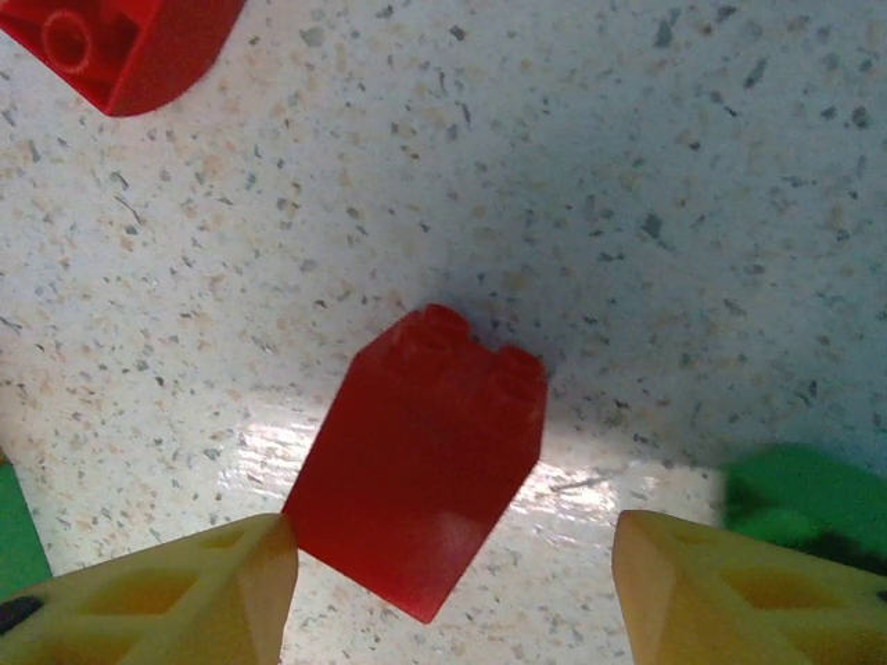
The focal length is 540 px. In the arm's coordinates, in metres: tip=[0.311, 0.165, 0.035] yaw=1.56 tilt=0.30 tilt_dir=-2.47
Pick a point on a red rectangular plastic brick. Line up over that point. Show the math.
Red rectangular plastic brick: at (423, 453)
Where the gripper would land: (453, 539)
Offset right in the image ~ -0.003 m
Offset up in the image ~ 0.019 m
Image right, in the arm's axes = (cos(yaw), sin(yaw)) = (cos(1.56), sin(1.56)) = (0.011, 1.000)
Image up, in the arm's axes = (-sin(yaw), cos(yaw)) = (-1.000, 0.011)
Move = offset right * image right + offset up * image up = -0.003 * (0.011, 1.000) + 0.019 * (-1.000, 0.011) = (-0.019, -0.003) m
New position = tip + move = (0.311, 0.165) + (-0.019, -0.003) = (0.292, 0.162) m
Length of the move = sqrt((-0.019)**2 + (-0.003)**2) = 0.019 m
Lined up already (within 0.02 m)? 0.019 < 0.02, so yes
